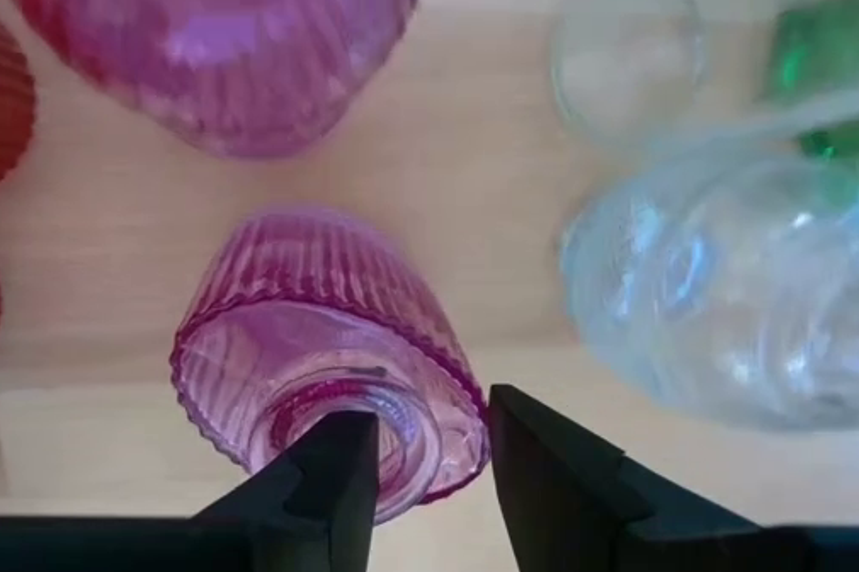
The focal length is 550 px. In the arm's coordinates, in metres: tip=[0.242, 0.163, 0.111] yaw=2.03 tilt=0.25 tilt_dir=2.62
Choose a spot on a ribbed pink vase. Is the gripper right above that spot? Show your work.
Ribbed pink vase: at (317, 337)
Where the gripper would land: (364, 320)
Offset right in the image ≈ -0.022 m
Offset up in the image ≈ 0.014 m (measured parallel to the ground, though from here the point appears below the landing spot)
Image right, in the arm's axes = (cos(yaw), sin(yaw)) = (cos(2.03), sin(2.03)) = (-0.443, 0.896)
Image up, in the arm's axes = (-sin(yaw), cos(yaw)) = (-0.896, -0.443)
Move = offset right × image right + offset up × image up = -0.022 × (-0.443, 0.896) + 0.014 × (-0.896, -0.443) = (-0.003, -0.026) m
Target = tip + move = (0.242, 0.163) + (-0.003, -0.026) = (0.239, 0.137) m
Length of the move = √((-0.003)² + (-0.026)²) = 0.026 m
Lined up (within 0.02 m)? 0.026 ≥ 0.02, so no
